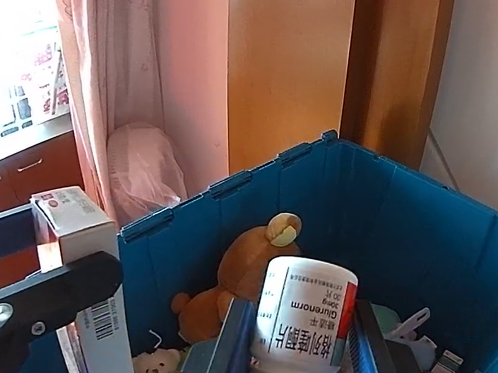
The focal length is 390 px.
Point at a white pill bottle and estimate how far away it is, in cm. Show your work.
Location: (298, 327)
Edges: (253, 337), (341, 357)
Span in pixels = sqrt((341 - 253)**2 + (357 - 337)**2) = 90 px
Actual span ~ 2.5 cm
Depth = focal length * actual span / span in pixels = 390 * 2.5 / 90 = 10.8 cm
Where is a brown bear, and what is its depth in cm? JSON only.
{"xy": [254, 264], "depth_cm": 42.2}
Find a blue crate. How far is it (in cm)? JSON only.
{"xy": [425, 214], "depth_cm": 54.3}
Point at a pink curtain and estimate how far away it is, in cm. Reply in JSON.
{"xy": [122, 6], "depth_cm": 104.4}
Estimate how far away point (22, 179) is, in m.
1.084
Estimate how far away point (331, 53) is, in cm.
59.8
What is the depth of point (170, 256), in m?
0.421
